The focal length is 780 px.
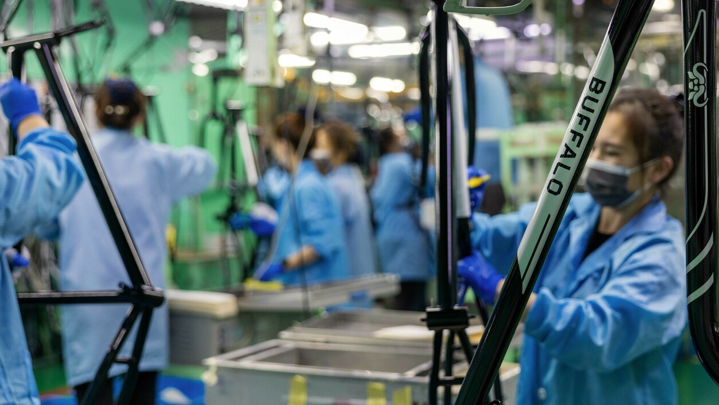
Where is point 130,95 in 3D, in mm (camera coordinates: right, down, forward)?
(-949, -441, 3265)

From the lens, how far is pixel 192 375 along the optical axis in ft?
14.7

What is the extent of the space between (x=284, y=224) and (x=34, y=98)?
2796 mm

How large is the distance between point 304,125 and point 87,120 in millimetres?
1815

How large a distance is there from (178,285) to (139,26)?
229 cm

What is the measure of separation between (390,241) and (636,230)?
358cm

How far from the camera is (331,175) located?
5157mm

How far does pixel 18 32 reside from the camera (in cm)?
549

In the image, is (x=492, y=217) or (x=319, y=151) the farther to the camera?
(x=319, y=151)

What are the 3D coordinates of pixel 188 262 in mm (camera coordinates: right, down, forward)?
(-1459, 506, 6715)

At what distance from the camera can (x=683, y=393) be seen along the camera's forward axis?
472 centimetres

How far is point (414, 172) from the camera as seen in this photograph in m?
5.22

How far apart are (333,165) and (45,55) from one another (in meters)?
3.33

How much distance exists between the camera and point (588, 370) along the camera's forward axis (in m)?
1.77

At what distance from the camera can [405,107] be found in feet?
22.8

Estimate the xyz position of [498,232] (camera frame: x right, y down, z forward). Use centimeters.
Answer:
(36, 8, 201)

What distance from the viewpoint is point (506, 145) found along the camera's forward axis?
4131mm

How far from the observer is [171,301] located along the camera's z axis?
3397mm

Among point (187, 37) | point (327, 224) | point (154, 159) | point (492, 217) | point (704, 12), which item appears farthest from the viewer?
point (187, 37)

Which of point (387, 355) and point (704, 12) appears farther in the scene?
point (387, 355)

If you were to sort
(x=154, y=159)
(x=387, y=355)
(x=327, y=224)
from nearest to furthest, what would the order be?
(x=387, y=355) → (x=154, y=159) → (x=327, y=224)

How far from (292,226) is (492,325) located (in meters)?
3.56

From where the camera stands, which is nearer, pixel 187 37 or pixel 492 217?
pixel 492 217
